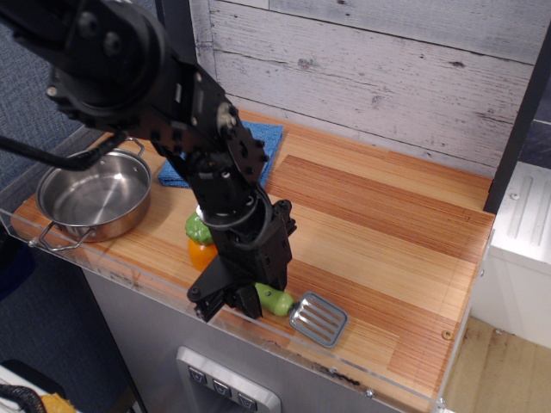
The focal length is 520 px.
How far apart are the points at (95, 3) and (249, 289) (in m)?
0.234
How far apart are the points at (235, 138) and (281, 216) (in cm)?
6.3
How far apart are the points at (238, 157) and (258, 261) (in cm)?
7.1
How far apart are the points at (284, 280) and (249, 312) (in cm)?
4.0
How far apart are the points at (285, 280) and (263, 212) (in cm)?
9.9
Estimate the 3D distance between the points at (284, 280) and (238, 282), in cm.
5.3
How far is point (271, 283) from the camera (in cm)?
41.2
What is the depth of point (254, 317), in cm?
38.8
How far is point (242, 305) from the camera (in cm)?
36.7
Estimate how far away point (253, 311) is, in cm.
38.3
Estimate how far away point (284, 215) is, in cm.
37.5
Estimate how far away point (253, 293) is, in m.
0.372
